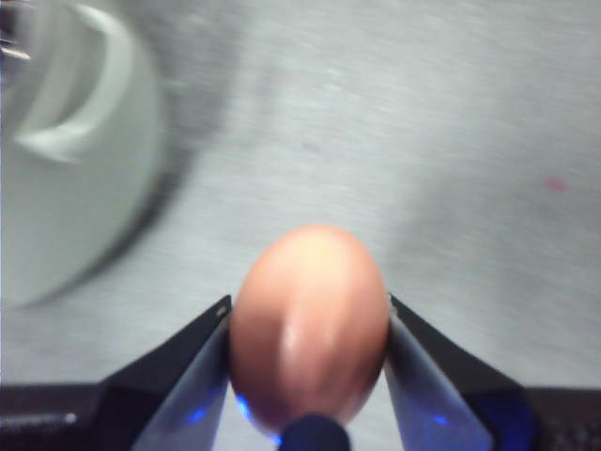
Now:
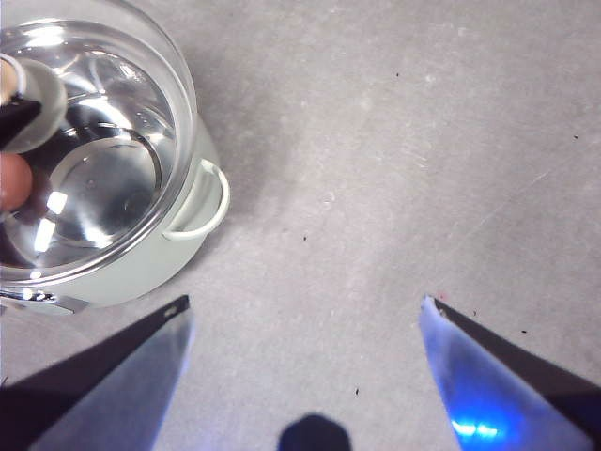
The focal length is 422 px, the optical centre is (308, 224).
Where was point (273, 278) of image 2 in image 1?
[271, 216]
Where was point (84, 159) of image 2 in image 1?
out of view
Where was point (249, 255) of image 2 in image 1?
[228, 189]
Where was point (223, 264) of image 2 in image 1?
[193, 211]
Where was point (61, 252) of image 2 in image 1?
out of view
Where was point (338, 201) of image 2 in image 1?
[348, 80]
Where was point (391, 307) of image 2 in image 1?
[468, 221]
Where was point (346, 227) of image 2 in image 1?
[368, 116]
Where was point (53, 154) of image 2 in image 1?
out of view
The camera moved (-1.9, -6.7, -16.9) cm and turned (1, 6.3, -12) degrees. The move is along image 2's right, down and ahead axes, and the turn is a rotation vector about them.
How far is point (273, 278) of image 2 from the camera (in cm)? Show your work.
Same point in image 1: (271, 216)
Lens distortion: small
With the camera's turn undone = (271, 216) rotated by (-1, -6.3, 12) degrees = (226, 211)
Shift in y = 211 - 278 = -67 px
Pixels from centre = 211 - 224 = -13 px
Depth = (focal length · move down - pixels from centre · move ahead) / shift = (422 · (-6.7) - (-13) · (-16.9)) / (-67) = (-2827.4 - 219.7) / (-67) = -3047.1 / (-67) = 45.5 cm
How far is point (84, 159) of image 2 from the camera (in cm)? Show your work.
Same point in image 1: out of view, so can't triangulate
Estimated depth ≈ 46.1 cm
